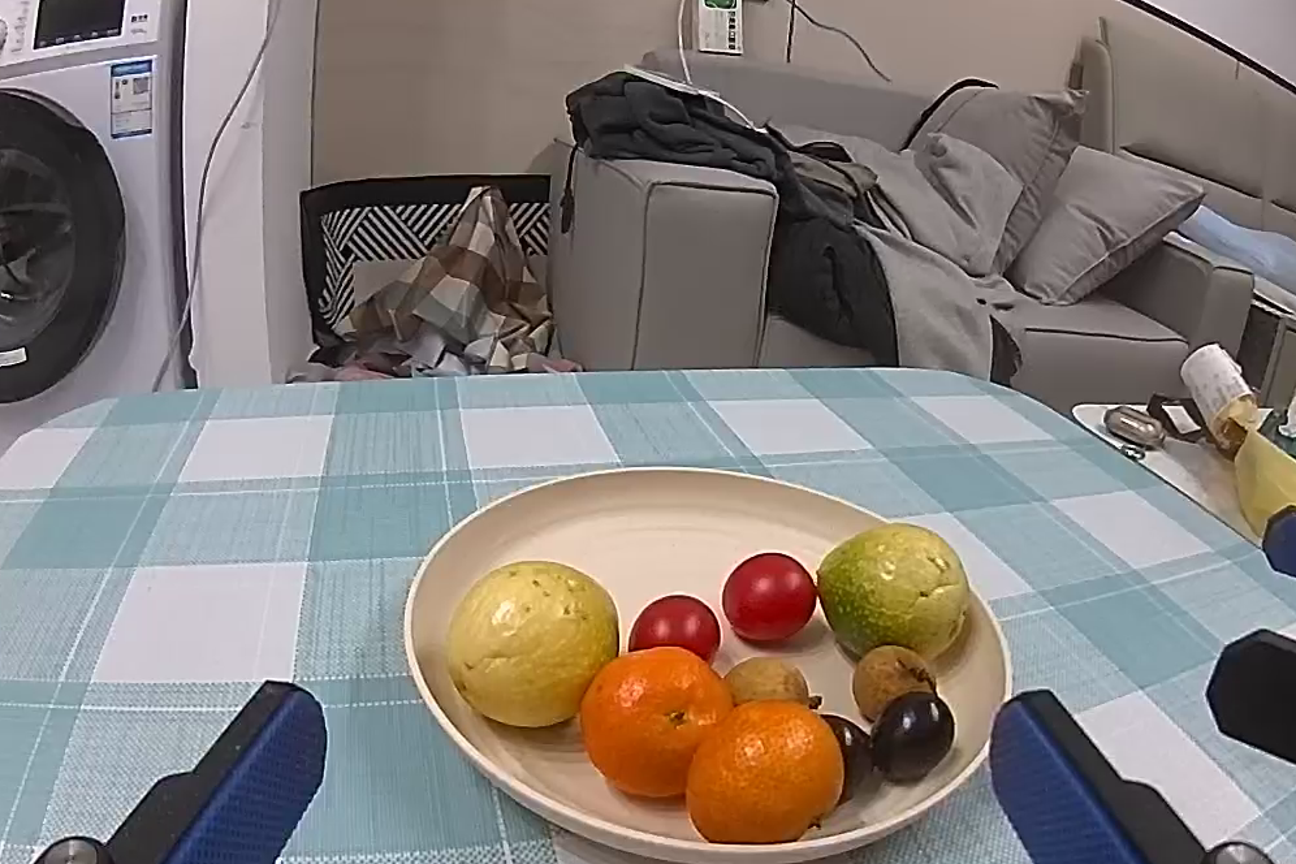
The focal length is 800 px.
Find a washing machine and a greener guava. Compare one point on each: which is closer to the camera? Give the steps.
Washing machine: at (16, 229), depth ≈ 106.4 cm
Greener guava: at (894, 590), depth ≈ 26.4 cm
Depths: 26.4 < 106.4
Closer: greener guava
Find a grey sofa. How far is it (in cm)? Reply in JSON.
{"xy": [679, 255], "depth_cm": 119.4}
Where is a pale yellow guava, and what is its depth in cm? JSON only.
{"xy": [532, 642], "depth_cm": 22.6}
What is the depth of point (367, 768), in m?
0.216
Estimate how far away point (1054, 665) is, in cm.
28.4
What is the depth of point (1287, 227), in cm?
249.4
